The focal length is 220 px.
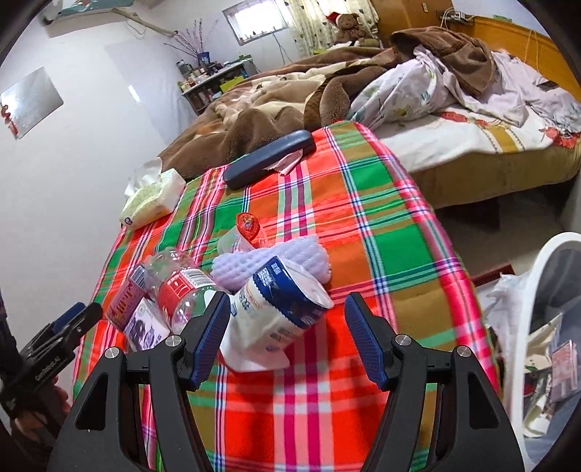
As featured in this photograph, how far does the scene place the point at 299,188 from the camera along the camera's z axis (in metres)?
0.266

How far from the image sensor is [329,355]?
0.140m

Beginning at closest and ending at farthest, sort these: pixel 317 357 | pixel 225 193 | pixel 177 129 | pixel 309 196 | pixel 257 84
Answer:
pixel 317 357 → pixel 309 196 → pixel 225 193 → pixel 257 84 → pixel 177 129

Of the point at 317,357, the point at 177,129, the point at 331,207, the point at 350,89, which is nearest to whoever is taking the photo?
the point at 317,357

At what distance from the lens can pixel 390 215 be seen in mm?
192

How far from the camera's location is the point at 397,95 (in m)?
0.400

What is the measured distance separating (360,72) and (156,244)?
0.626m

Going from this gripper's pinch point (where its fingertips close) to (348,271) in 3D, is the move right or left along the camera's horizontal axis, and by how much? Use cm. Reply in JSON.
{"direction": "right", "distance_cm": 5.0}

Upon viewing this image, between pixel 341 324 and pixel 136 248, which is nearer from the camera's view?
pixel 341 324

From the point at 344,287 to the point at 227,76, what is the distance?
2401 mm

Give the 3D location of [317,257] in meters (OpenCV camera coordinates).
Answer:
(0.024, 0.012, 0.162)

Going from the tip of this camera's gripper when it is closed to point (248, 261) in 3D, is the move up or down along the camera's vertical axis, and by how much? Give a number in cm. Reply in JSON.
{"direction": "up", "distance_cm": 2.1}

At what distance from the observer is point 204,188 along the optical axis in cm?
36.2

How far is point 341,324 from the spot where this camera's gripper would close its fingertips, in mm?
52

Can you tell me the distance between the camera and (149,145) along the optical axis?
4.348 feet

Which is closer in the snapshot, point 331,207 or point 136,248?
point 331,207

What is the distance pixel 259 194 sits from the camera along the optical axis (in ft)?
0.947

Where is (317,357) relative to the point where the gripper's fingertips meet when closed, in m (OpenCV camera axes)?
(0.022, 0.046, 0.013)

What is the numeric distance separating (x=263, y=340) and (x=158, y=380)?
72 mm

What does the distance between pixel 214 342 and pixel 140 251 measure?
0.334m

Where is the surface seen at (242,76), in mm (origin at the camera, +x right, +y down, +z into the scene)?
(-400, -1558, 1672)

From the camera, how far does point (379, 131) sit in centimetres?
47.0

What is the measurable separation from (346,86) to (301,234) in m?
0.426

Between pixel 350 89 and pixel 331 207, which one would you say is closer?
pixel 331 207

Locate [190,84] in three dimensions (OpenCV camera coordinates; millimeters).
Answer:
(-949, -1585, 1695)

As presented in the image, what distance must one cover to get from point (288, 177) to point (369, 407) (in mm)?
272

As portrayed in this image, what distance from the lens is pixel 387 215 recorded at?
0.194 m
